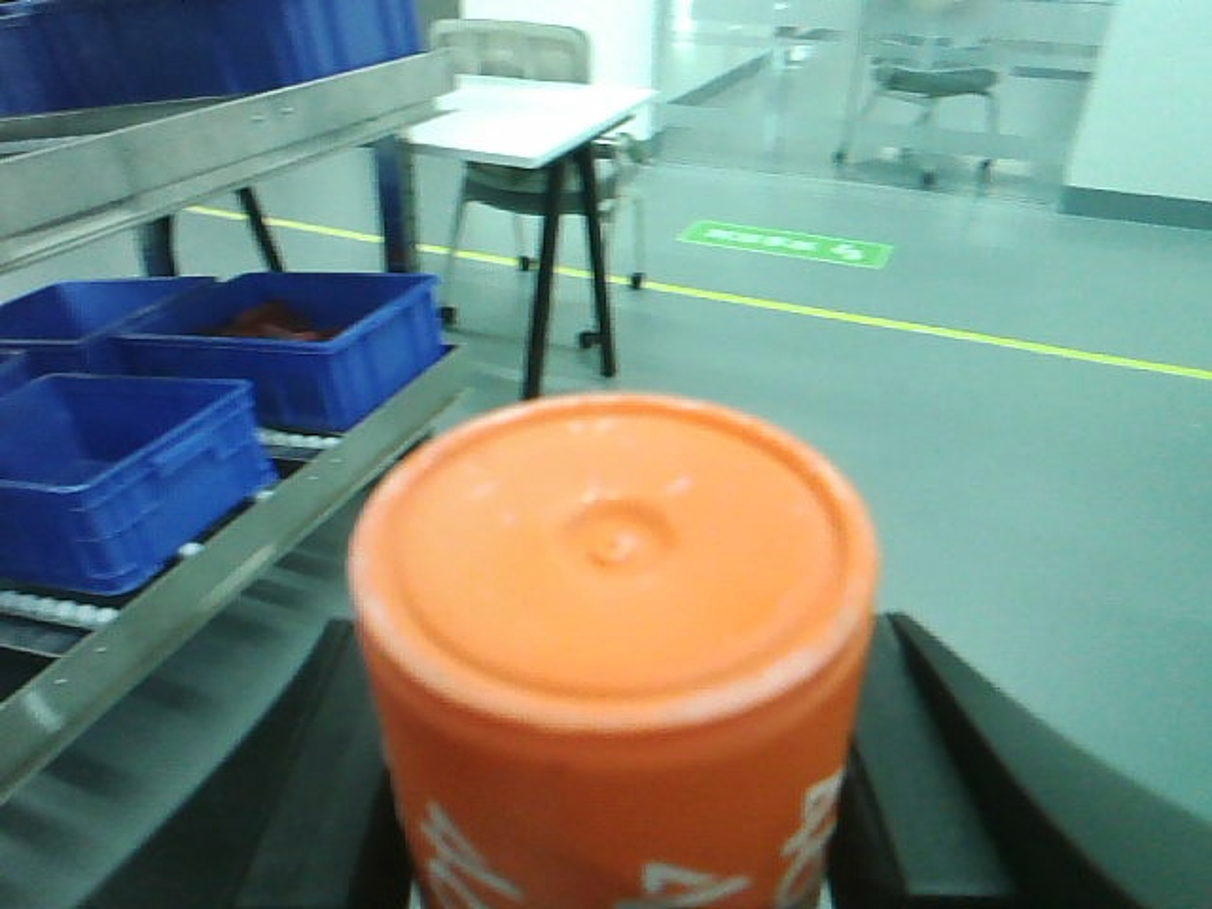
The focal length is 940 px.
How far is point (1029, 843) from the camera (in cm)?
7.6
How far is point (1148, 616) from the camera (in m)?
1.739
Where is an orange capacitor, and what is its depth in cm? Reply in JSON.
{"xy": [616, 646], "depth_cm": 7.4}
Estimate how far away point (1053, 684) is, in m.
1.587
